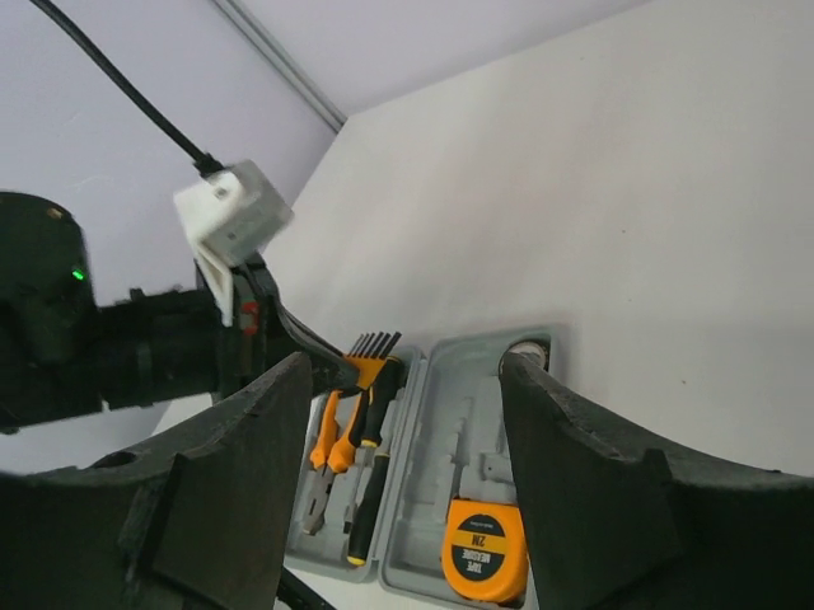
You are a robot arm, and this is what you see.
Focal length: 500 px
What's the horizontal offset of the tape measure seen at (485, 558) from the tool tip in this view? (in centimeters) right 4.8 centimeters
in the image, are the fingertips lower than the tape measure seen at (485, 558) no
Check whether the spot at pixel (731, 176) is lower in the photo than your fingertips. no
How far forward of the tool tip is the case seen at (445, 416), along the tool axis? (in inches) 4.2 inches
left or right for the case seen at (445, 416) right
